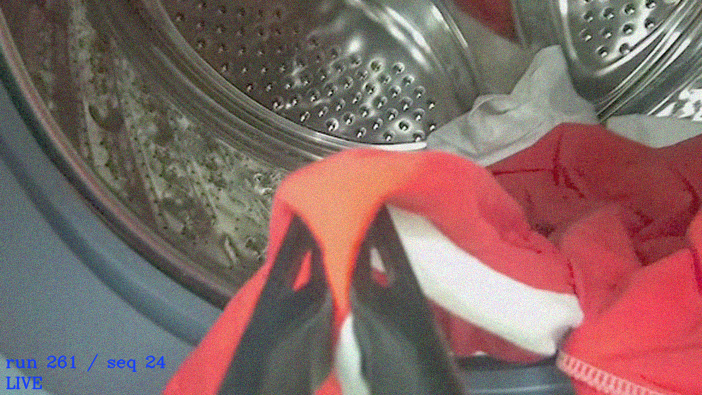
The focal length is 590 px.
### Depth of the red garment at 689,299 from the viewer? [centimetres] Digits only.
19.6

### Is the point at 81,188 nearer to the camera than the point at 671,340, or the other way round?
point at 671,340

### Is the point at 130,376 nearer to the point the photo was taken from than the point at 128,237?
Yes

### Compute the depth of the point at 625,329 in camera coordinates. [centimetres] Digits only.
19.5

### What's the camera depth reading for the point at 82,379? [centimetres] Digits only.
17.7

